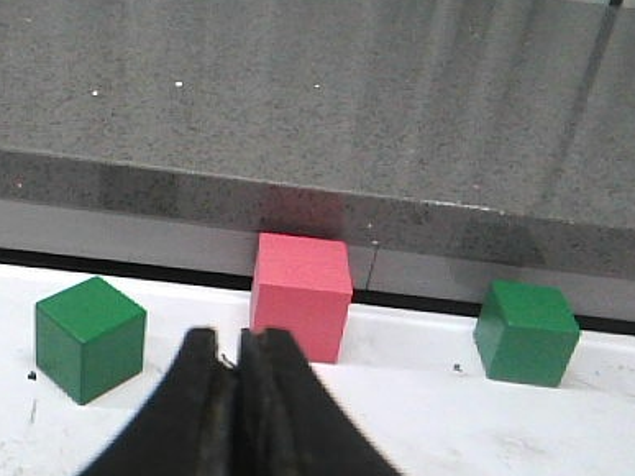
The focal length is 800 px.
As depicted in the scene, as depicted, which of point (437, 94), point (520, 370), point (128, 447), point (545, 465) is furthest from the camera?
point (437, 94)

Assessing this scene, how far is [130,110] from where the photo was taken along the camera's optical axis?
0.604 m

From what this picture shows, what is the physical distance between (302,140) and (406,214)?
103 mm

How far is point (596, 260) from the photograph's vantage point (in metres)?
0.591

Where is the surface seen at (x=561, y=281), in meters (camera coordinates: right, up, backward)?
(0.175, -0.031, -0.602)

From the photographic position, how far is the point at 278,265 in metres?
0.523

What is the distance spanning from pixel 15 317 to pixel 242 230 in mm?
164

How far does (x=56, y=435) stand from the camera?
0.450 meters

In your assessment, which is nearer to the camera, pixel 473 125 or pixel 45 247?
pixel 45 247

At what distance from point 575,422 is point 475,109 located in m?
0.295

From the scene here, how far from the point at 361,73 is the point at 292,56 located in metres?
0.068

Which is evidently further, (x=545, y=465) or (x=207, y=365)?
(x=545, y=465)

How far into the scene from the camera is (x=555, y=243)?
1.906 feet

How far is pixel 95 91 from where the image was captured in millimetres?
626

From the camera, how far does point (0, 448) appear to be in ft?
1.429

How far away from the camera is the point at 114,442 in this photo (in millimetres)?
85

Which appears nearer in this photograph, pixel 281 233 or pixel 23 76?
pixel 281 233

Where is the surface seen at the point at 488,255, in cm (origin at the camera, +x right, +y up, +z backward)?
(12.0, -1.2, -58.6)

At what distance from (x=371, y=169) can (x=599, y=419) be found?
0.726 feet

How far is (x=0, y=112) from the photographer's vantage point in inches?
22.31

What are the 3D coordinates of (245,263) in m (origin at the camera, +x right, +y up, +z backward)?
(-0.053, -0.019, -0.588)

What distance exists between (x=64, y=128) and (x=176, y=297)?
0.145 m

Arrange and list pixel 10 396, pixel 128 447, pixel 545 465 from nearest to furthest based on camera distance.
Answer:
pixel 128 447 → pixel 10 396 → pixel 545 465
